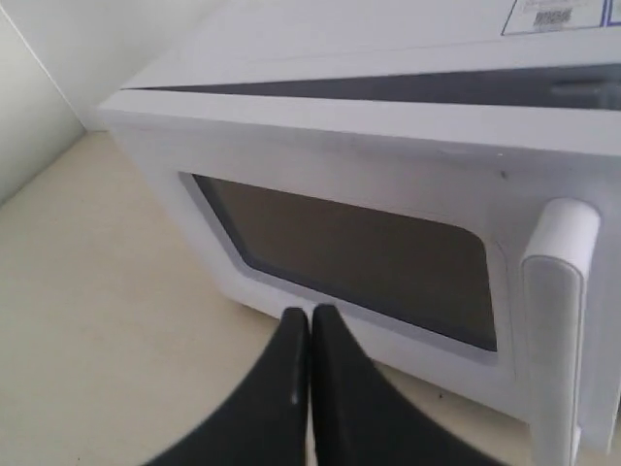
Roughly how far is the spot at column 607, row 40 from the spot at column 430, row 36 in the actual scene? (Unit: m) Answer: 0.090 m
For this image, determine the depth of the spot at column 105, row 52. (Unit: m) Answer: 0.799 m
Where along the depth axis is the spot at column 130, row 357, counting from the camera? (Unit: m) Answer: 0.475 m
